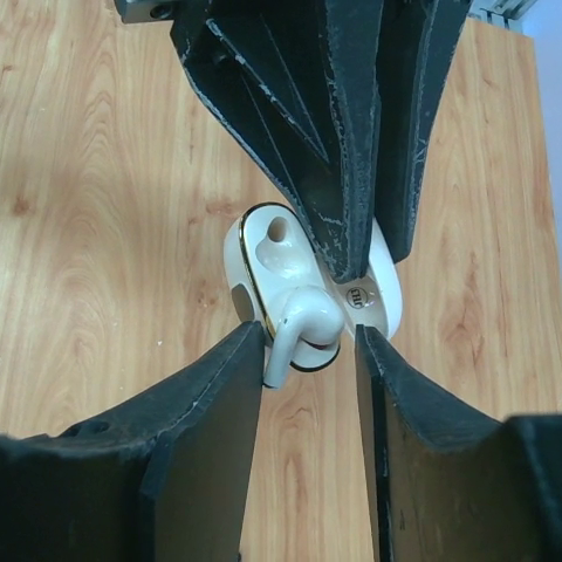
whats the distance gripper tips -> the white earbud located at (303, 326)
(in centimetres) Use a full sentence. The distance from the fingertips to the white earbud located at (303, 326) is 0.8 centimetres.
